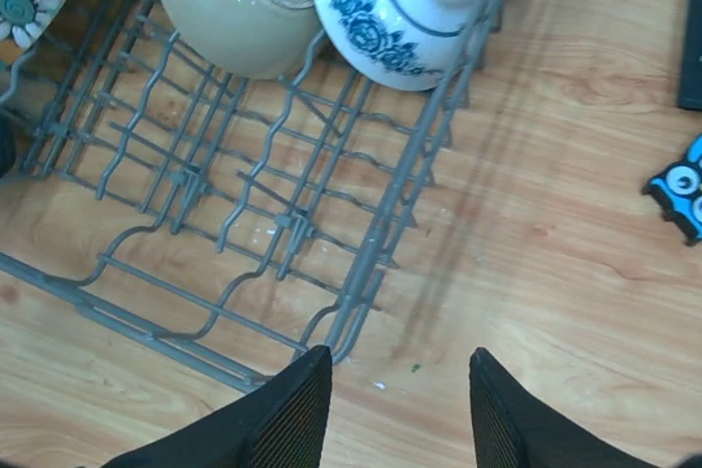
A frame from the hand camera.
The approach-axis offset between the TCP and the dish rack seen at (229, 168) is 23 centimeters.
With respect to the gripper tips, the lateral displacement of the dish rack seen at (229, 168) is 13 centimeters left.
Along the tool axis, the white bowl seen at (393, 18) sits beyond the tool tip by 22 centimeters.
The lateral offset of the white bowl seen at (393, 18) from the gripper fingertips is 1 centimeter left.
